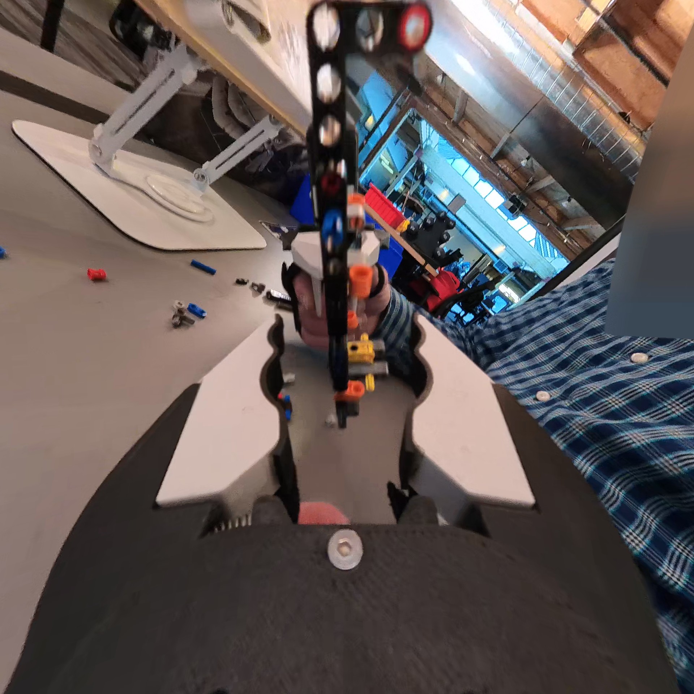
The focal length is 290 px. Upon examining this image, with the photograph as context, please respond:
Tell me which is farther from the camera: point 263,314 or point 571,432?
point 263,314

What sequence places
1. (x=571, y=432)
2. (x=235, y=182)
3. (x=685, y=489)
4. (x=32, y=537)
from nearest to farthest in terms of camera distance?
(x=32, y=537)
(x=685, y=489)
(x=571, y=432)
(x=235, y=182)

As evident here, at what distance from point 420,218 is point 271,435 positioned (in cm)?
427.8

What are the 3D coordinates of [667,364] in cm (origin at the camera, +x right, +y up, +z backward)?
(24.3, -1.4, -22.1)

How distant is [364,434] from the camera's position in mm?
285

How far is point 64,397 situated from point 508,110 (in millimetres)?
4903

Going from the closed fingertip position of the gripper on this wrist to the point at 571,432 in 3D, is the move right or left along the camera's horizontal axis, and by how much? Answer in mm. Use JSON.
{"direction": "right", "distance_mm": 168}

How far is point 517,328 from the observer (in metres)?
0.41

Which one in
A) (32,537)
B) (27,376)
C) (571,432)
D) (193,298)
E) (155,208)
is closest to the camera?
(32,537)

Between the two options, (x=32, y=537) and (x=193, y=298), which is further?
(x=193, y=298)

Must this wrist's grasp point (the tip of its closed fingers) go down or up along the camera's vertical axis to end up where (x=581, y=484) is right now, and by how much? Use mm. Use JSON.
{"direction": "down", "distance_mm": 45}

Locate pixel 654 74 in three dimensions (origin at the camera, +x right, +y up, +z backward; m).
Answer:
(2.636, 2.339, -2.497)

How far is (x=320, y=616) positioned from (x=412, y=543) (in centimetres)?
1.8

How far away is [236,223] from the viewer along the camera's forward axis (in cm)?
42.6

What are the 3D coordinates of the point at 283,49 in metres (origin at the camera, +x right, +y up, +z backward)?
(-0.064, 0.298, -0.292)

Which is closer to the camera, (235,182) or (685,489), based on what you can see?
(685,489)

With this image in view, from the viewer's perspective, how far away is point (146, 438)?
2.89 inches

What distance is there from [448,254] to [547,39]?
2209 millimetres

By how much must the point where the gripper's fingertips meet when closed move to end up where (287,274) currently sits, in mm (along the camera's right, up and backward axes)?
(-49, 44, -87)

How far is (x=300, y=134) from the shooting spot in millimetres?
377

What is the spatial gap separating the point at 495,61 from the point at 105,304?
15.957 ft

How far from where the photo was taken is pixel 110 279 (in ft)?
0.69

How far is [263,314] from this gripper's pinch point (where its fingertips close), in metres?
0.19

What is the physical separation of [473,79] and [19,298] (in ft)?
16.18

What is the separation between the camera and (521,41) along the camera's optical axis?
9.300ft

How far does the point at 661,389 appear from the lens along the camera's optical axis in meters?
0.21

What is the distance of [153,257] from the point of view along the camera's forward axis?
10.23 inches
